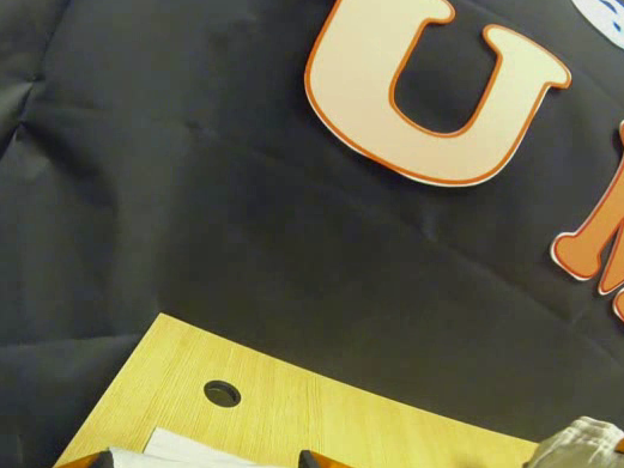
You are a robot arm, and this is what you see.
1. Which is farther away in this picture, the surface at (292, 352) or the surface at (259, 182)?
surface at (292, 352)
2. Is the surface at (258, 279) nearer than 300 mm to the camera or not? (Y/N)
N
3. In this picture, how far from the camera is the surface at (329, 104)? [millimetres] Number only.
371
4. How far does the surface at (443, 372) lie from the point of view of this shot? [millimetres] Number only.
497
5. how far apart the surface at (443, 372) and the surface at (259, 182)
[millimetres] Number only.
385
